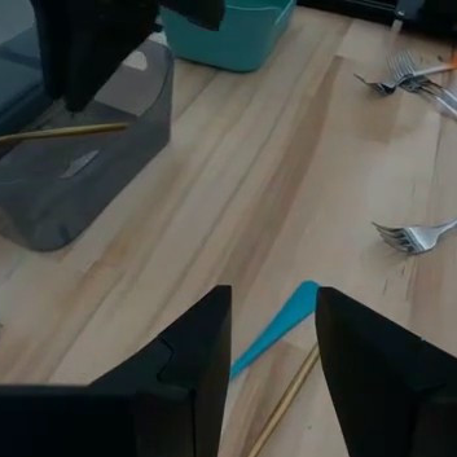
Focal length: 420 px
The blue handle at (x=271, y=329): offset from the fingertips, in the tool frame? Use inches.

0.4 in to the right, 4.1 in down and 6.1 in forward.

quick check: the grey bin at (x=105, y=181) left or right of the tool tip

Left.

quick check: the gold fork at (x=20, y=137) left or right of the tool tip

Left.

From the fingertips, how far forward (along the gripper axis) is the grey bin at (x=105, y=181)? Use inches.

About 9.1 in.

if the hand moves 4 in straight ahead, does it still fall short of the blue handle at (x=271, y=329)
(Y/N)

Y.

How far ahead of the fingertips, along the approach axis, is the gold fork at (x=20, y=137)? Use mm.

About 243 mm.

